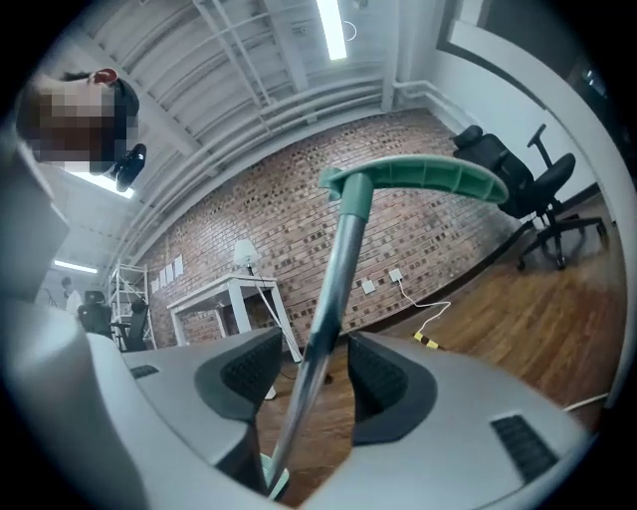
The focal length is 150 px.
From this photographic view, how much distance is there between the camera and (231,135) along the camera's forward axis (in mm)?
1637

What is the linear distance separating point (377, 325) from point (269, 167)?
2030mm

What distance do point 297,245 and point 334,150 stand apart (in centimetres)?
118.1

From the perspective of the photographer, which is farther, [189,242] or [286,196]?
[189,242]

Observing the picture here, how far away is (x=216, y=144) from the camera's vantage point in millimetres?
1648

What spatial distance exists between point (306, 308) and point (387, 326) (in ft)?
2.251

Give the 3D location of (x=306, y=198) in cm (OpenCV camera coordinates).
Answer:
(-11.3, -56.2, 144.7)

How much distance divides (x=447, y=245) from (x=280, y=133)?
2.412m

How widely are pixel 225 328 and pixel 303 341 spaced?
2.729 feet

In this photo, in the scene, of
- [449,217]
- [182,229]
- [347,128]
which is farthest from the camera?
[182,229]

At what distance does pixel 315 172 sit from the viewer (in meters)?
1.492

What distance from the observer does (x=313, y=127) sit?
5.433 feet

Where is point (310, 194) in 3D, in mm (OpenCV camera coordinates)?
(-73, -605, 1447)

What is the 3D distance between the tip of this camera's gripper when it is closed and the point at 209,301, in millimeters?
1165

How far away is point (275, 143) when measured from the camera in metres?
1.717

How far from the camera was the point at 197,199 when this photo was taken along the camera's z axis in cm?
182.4

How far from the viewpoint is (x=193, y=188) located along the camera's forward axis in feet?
6.125

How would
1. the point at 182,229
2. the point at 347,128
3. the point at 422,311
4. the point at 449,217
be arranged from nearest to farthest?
1. the point at 422,311
2. the point at 449,217
3. the point at 347,128
4. the point at 182,229

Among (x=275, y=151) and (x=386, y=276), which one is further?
(x=275, y=151)

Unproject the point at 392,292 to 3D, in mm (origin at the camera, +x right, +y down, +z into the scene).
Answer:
(609, 305, 1116)

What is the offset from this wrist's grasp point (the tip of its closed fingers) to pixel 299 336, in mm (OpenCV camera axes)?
(-150, 650, 1086)

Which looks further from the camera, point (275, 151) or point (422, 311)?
point (275, 151)

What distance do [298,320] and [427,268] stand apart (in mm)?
1188

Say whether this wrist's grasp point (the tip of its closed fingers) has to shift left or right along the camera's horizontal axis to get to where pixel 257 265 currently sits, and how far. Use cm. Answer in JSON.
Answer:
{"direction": "left", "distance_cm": 58.2}

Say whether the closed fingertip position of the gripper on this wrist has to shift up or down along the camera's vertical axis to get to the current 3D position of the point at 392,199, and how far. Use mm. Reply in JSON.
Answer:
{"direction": "up", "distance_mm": 569}

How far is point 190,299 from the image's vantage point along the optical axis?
819 mm

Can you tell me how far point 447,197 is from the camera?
1161 millimetres
